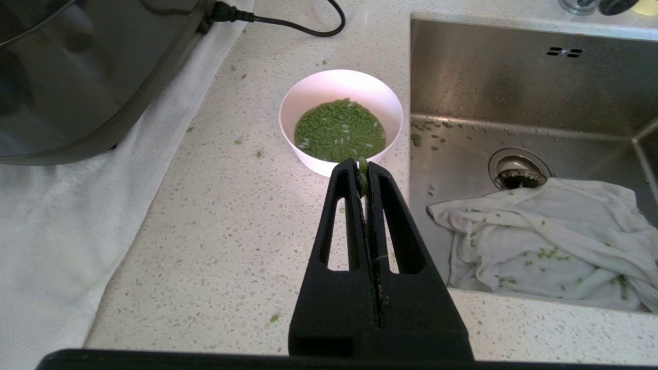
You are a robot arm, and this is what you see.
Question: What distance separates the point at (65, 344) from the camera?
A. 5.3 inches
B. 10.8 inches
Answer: B. 10.8 inches

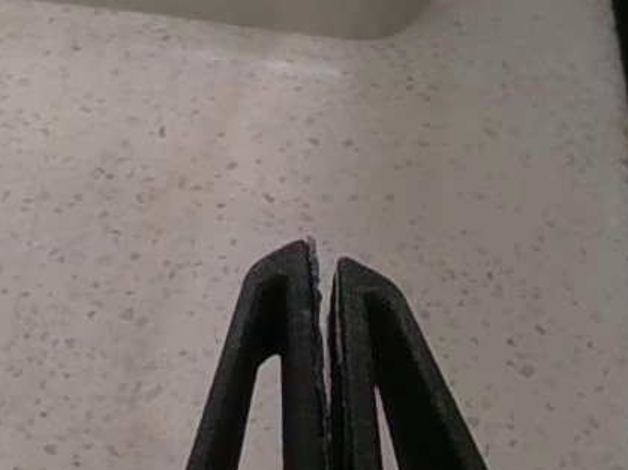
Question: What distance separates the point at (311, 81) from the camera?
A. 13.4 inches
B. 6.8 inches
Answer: A. 13.4 inches

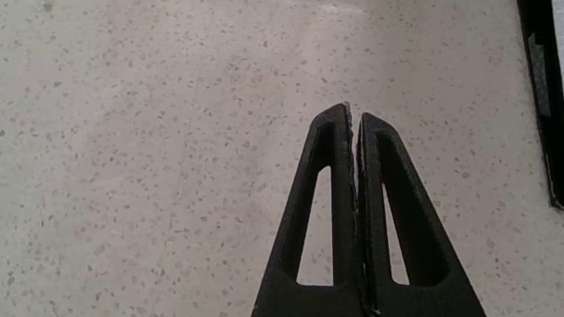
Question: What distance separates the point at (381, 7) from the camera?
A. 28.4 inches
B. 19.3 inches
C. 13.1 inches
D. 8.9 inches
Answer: C. 13.1 inches

